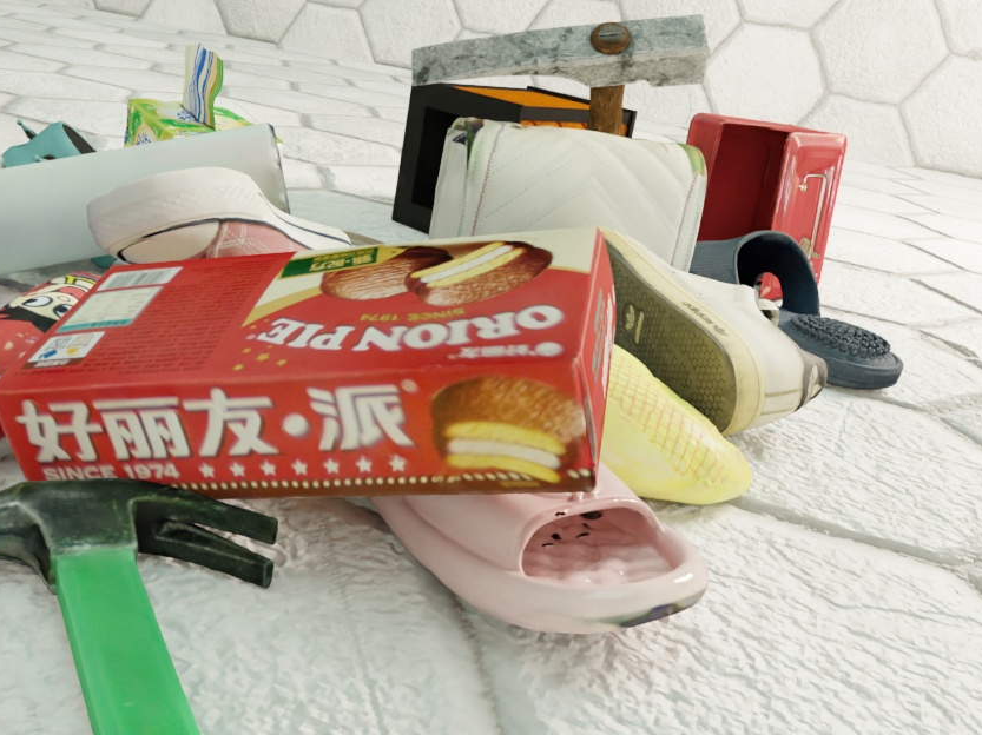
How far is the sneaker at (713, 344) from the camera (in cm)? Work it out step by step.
Opposite edges: (602, 229), (809, 402)
Real size across the line of sight: about 17.9 cm
Size in pixels = sqrt((809 - 602)^2 + (402 - 229)^2) = 270 px
Focal length: about 1080 px
Distance from the camera = focal length * real size / size in pixels = 1080 * 17.9 / 270 = 71.6 cm
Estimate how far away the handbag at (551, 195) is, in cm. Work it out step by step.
Opposite edges: (438, 172), (704, 207)
Real size across the line of sight: about 21.2 cm
Size in pixels = sqrt((704 - 438)^2 + (207 - 172)^2) = 268 px
Distance from the camera = focal length * real size / size in pixels = 1080 * 21.2 / 268 = 85.4 cm
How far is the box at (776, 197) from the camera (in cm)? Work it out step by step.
Opposite edges: (687, 140), (842, 172)
Real size across the line of sight: about 15.0 cm
Size in pixels = sqrt((842 - 687)^2 + (172 - 140)^2) = 158 px
Distance from the camera = focal length * real size / size in pixels = 1080 * 15.0 / 158 = 102.5 cm
